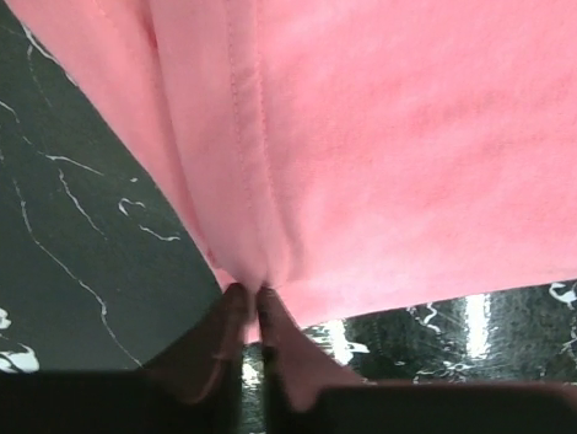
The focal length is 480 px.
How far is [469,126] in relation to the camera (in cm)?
12.9

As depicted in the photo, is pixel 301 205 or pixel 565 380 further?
pixel 565 380

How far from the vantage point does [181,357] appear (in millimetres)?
85

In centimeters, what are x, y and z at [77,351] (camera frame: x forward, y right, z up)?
(19.8, -9.1, -5.8)

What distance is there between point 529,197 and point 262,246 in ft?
0.254

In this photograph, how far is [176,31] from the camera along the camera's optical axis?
0.112m

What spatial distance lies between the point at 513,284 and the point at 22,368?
20.5 centimetres

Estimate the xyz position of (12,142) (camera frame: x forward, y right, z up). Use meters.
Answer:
(0.138, -0.082, 0.022)

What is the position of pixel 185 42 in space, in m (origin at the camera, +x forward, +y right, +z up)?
(0.113, -0.024, 0.041)

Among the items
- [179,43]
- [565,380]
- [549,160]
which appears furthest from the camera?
[565,380]

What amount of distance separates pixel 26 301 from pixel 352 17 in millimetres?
157

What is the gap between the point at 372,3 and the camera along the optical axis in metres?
0.112

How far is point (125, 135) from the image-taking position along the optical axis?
127mm

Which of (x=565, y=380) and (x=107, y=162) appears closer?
(x=107, y=162)

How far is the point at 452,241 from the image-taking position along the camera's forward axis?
5.75 inches

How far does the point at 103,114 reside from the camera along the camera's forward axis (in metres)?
0.124

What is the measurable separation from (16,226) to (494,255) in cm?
15.6

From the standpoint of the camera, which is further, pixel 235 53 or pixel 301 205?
pixel 301 205

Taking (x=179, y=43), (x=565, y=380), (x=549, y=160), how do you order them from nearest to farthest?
(x=179, y=43), (x=549, y=160), (x=565, y=380)

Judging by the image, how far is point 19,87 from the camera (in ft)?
0.420

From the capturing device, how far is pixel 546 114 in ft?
0.419

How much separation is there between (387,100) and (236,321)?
6.7cm

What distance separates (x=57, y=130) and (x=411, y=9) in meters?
0.101
